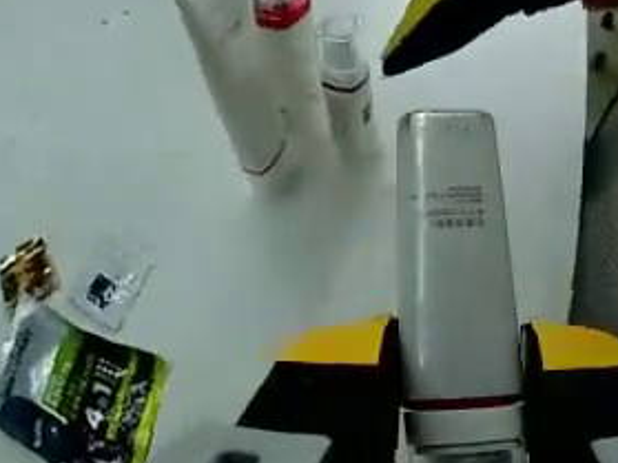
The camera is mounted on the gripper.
Tell me: the white tube at pixel <235, 71> or the white cylindrical bottle at pixel <452, 222>, which is nearer the camera?
[a] the white tube [b] the white cylindrical bottle
-> [b] the white cylindrical bottle
Depth-wise, how much farther is the surface at <231, 220> than the small spray bottle at pixel <346, 80>?
[a] 15 centimeters [b] 3 centimeters [c] 7 centimeters
-> [c] 7 centimeters
whats closer to the camera the surface at <211, 222> or the surface at <348, 49>
[a] the surface at <348, 49> [b] the surface at <211, 222>
-> [a] the surface at <348, 49>
Estimate the depth separation of the surface at <209, 27> relative to the surface at <492, 457>.
[a] 15 centimeters [b] 3 centimeters [c] 7 centimeters
-> [a] 15 centimeters
Estimate how far from the lens the surface at <457, 211> is.
[a] 11 centimeters [b] 19 centimeters [c] 6 centimeters [d] 4 centimeters
-> [a] 11 centimeters
Checking: how far is the surface at <550, 182> from my camera right now?
[a] 33 centimeters [b] 11 centimeters [c] 18 centimeters
-> [a] 33 centimeters
Compute the norm of the vector from the white tube at pixel <235, 71> to the surface at <492, 457>.
[a] 8 centimeters [b] 24 centimeters [c] 14 centimeters [d] 4 centimeters
-> [b] 24 centimeters
Using depth, how far is the small spray bottle at pixel <346, 80> from the surface at <550, 182>?
[a] 18 centimeters [b] 8 centimeters
-> [a] 18 centimeters
